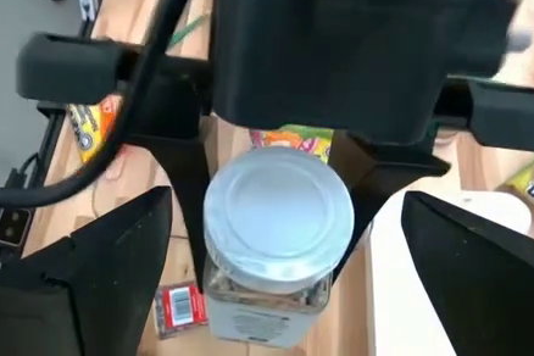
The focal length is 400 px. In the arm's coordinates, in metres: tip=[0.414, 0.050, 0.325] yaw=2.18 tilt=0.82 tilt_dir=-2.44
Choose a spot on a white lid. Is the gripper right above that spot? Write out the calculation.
White lid: at (278, 216)
Spot straight below the gripper: (291, 212)
Offset right in the picture ≈ -0.004 m
Offset up in the picture ≈ -0.001 m
Picture right, in the arm's axes = (cos(yaw), sin(yaw)) = (cos(2.18), sin(2.18)) = (-0.572, 0.820)
Picture up, in the arm's axes = (-sin(yaw), cos(yaw)) = (-0.820, -0.572)
Move = offset right · picture right + offset up · picture up = -0.004 · (-0.572, 0.820) + (-0.001) · (-0.820, -0.572) = (0.003, -0.003) m
New position = tip + move = (0.414, 0.050) + (0.003, -0.003) = (0.417, 0.047) m
Distance to move = √(0.003² + (-0.003)²) = 0.004 m
Lined up (within 0.02 m)? 0.004 < 0.02, so yes
